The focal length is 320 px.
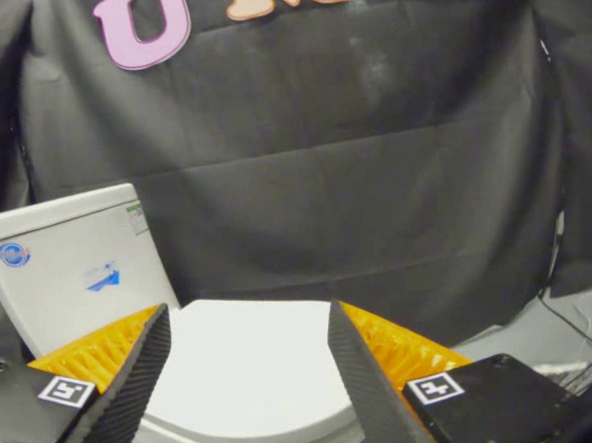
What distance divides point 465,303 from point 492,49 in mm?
772

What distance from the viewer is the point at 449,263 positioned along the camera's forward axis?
0.77 m

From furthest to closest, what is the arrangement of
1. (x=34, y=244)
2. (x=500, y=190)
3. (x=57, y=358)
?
(x=500, y=190) → (x=34, y=244) → (x=57, y=358)

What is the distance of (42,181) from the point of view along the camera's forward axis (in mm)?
728

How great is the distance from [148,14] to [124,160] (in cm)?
45.3

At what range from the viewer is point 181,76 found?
0.66 metres

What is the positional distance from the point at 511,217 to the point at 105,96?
45.03 inches

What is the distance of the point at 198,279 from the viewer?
81.1 cm

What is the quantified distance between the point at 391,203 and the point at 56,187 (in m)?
0.91

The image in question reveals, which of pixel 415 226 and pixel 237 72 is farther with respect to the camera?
pixel 415 226

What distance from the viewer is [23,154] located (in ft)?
2.25

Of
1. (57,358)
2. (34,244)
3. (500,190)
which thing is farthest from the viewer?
(500,190)

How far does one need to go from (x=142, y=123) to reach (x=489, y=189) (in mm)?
903

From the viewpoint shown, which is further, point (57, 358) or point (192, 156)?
point (192, 156)

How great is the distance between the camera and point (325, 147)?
2.350 feet

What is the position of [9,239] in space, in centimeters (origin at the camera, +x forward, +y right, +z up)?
(33.3, -40.7, -4.7)

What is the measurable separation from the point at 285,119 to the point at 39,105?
0.74 meters

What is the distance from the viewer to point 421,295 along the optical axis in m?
0.79

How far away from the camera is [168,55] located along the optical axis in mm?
640

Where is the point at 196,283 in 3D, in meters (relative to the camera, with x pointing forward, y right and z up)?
(0.814, -0.257, -0.194)

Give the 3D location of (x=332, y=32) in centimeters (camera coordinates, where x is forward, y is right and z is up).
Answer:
(61.7, 9.9, 48.8)

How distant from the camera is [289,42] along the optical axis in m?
0.63

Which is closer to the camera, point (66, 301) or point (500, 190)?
point (66, 301)
